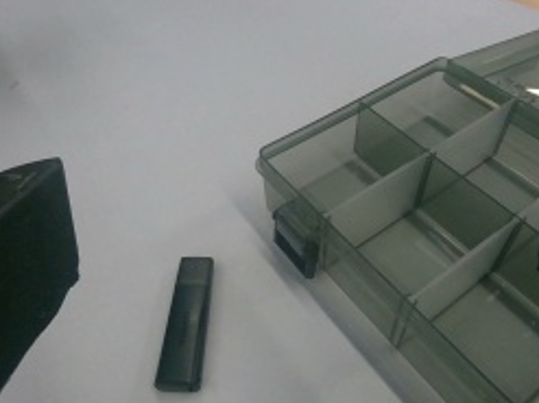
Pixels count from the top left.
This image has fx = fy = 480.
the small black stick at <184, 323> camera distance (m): 0.20
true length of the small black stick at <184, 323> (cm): 6
